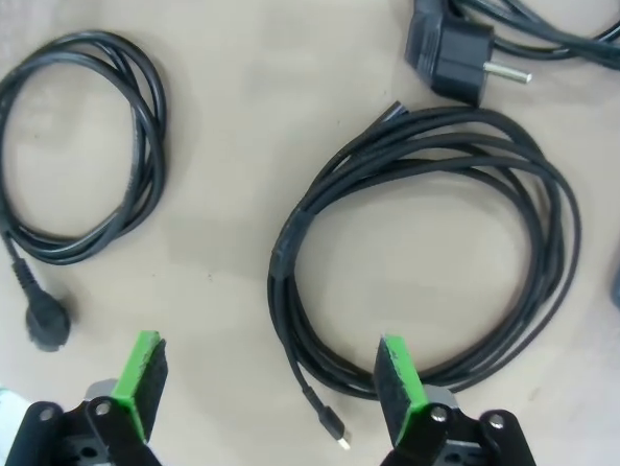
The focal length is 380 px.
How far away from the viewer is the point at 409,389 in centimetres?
10.0

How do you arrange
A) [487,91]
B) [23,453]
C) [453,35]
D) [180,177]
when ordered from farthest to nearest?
[180,177], [487,91], [453,35], [23,453]

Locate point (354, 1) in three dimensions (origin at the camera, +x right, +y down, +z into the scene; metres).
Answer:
(0.021, -0.106, 0.152)

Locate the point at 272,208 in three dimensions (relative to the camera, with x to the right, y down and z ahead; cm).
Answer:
(-1.9, -1.2, 19.2)

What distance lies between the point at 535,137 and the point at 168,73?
0.188 m

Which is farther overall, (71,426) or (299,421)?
(299,421)

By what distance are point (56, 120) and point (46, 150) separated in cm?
2.2

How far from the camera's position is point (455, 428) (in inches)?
3.38

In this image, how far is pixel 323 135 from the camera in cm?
17.6

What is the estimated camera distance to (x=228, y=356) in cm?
23.1

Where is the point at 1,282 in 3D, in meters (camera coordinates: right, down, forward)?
(-0.258, 0.041, 0.242)

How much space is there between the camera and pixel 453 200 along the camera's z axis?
0.179 m

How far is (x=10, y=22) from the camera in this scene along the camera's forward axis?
0.543ft

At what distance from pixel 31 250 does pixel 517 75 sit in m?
0.295

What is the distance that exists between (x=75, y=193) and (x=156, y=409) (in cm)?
15.5

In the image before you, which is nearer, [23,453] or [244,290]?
[23,453]

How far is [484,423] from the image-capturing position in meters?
0.083

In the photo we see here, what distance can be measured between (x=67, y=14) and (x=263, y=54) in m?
0.128

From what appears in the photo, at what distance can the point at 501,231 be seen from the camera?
182mm

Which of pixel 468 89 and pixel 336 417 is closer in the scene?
pixel 468 89

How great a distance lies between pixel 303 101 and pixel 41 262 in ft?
0.707

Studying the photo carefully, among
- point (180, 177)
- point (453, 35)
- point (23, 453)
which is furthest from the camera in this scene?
point (180, 177)

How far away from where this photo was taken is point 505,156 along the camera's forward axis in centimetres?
15.9
